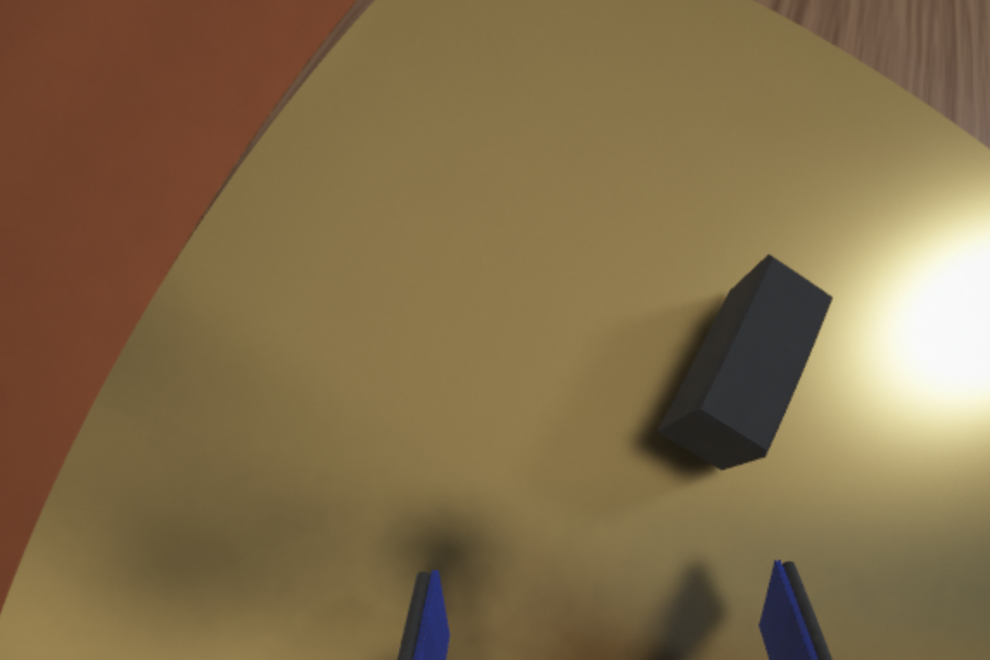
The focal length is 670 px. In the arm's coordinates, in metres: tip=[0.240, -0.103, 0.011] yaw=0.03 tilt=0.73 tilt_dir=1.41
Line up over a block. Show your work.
Block: at (748, 367)
Where the gripper would land if lowered vertically: (594, 598)
Error right in the image ≈ 0.033 m
Error up in the image ≈ 0.054 m
Image right, in the arm's axes = (cos(yaw), sin(yaw)) = (cos(0.03), sin(0.03)) = (1.000, 0.030)
Image up, in the arm's axes = (-sin(yaw), cos(yaw)) = (-0.030, 1.000)
Move = error right × image right + error up × image up = 0.033 × (1.000, 0.030) + 0.054 × (-0.030, 1.000) = (0.031, 0.055) m
New position = tip + move = (0.240, -0.103) + (0.031, 0.055) = (0.271, -0.048) m
Distance to move = √(0.031² + 0.055²) = 0.063 m
Lined up before the move (within 0.02 m)? 0.063 ≥ 0.02, so no
